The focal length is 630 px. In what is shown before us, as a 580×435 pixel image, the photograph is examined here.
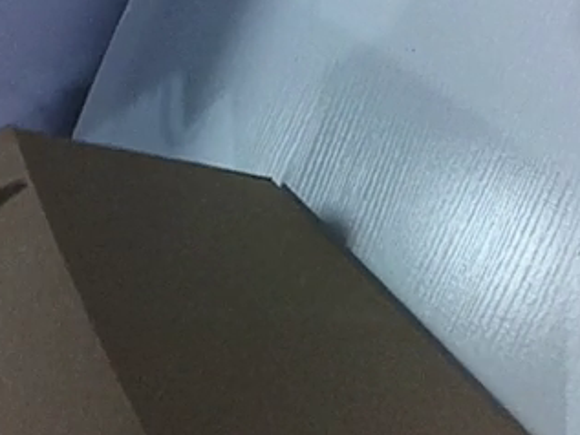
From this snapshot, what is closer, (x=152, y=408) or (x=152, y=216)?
(x=152, y=408)

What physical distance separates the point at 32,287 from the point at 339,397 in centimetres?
12.1

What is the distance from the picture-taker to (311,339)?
25.7 cm

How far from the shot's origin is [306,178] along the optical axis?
404 mm

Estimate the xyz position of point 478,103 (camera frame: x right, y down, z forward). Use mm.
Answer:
(102, -62, 325)

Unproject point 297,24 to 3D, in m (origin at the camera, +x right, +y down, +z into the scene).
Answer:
(0.005, -0.141, 0.444)

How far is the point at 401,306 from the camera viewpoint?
33.2 centimetres

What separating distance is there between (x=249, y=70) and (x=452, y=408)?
12.05 inches

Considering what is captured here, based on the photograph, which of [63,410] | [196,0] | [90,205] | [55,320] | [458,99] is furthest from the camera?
[196,0]

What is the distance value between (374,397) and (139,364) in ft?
0.319

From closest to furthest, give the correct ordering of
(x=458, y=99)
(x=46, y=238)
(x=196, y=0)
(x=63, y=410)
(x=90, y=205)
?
(x=63, y=410)
(x=46, y=238)
(x=90, y=205)
(x=458, y=99)
(x=196, y=0)

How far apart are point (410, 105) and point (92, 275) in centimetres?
21.5

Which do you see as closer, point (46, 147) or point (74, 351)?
point (74, 351)

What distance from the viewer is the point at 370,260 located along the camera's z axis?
354mm

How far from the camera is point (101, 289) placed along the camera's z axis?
0.218m

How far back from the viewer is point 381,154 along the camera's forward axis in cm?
36.4

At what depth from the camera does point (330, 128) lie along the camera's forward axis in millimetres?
399

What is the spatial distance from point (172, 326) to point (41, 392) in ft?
0.179

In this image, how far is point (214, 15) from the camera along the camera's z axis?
0.523m

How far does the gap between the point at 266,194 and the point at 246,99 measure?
11.4 centimetres

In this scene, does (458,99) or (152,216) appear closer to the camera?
(152,216)

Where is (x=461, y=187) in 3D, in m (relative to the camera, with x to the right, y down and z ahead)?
(0.091, -0.016, 0.322)

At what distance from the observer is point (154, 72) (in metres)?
0.574
